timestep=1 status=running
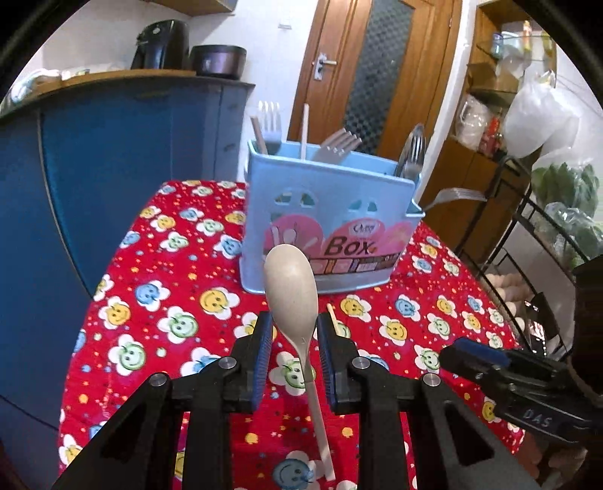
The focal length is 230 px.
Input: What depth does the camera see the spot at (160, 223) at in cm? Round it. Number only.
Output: 29
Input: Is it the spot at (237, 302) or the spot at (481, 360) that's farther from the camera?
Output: spot at (237, 302)
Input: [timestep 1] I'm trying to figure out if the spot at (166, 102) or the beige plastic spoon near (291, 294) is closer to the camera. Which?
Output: beige plastic spoon near (291, 294)
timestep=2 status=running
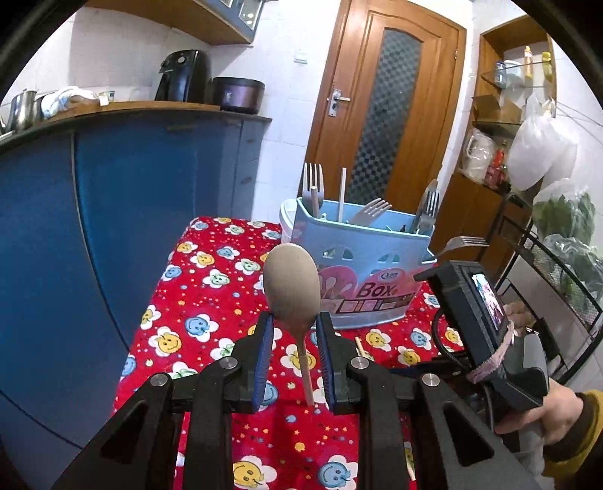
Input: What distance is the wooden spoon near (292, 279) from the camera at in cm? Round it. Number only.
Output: 11
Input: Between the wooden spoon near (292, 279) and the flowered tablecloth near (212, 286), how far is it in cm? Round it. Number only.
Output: 22
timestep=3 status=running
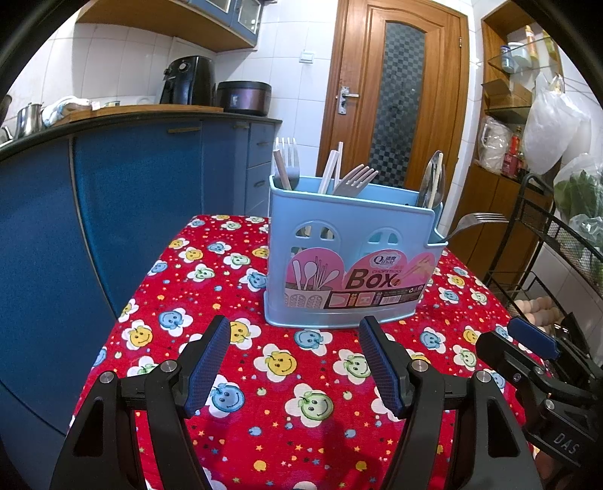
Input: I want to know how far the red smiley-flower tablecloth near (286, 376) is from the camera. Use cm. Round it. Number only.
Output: 19
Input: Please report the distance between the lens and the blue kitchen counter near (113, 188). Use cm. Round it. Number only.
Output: 39
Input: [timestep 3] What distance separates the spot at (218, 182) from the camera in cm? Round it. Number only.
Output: 87
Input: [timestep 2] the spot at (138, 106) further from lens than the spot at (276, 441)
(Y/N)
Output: Y
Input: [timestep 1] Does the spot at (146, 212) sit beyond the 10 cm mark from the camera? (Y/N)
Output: Y
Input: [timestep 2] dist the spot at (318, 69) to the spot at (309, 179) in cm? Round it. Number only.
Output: 135
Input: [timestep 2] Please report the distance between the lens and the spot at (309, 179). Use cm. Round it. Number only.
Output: 24
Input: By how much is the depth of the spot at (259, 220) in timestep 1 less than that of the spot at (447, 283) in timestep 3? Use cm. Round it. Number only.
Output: 15
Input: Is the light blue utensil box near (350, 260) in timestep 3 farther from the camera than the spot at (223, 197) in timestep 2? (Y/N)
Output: N
